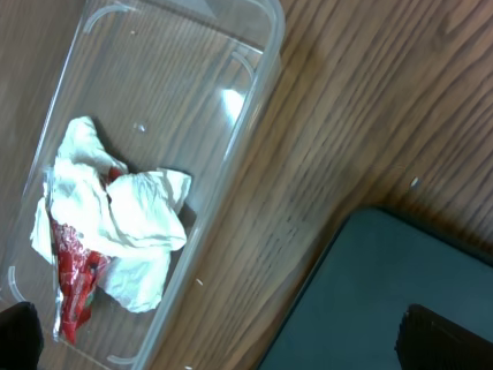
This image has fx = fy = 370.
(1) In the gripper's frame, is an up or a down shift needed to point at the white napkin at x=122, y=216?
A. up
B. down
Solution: B.
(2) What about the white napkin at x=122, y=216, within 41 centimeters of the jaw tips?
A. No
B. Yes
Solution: B.
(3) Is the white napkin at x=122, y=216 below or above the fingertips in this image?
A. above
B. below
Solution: A.
